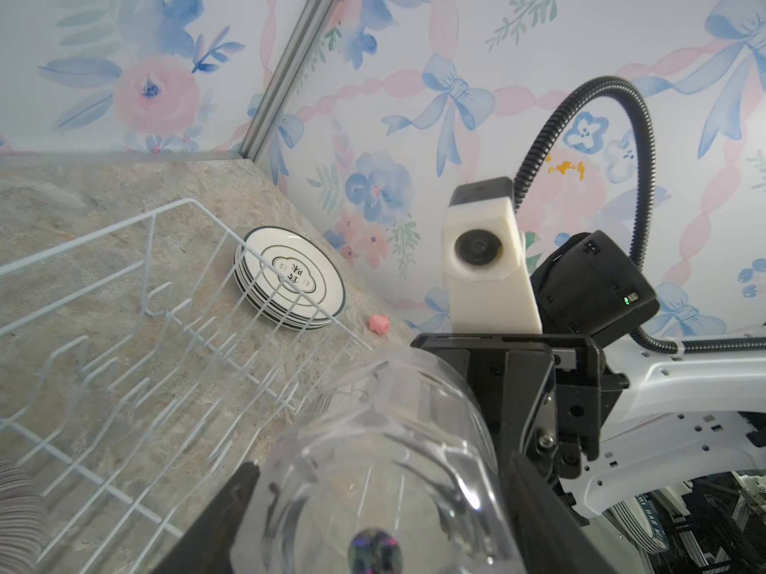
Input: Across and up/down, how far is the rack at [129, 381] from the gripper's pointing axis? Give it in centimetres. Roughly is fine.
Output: Left by 23 cm; down by 12 cm.
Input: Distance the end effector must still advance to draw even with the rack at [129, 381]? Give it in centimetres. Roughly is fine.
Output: 18 cm.
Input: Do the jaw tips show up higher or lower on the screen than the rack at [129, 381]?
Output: Lower.
